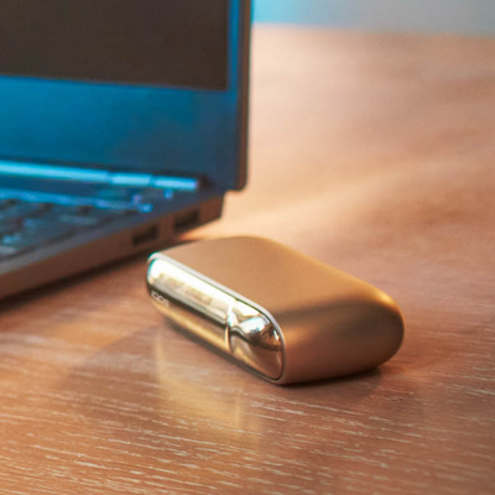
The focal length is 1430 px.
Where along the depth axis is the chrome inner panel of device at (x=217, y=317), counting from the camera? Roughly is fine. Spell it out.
four hundred eighty-seven millimetres
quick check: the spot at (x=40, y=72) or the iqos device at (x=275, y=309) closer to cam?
the iqos device at (x=275, y=309)
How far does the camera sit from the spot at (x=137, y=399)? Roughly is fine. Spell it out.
four hundred seventy-nine millimetres
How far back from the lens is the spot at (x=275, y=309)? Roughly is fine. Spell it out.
four hundred sixty-four millimetres
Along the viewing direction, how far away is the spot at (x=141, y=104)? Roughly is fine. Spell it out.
six hundred fifty-eight millimetres
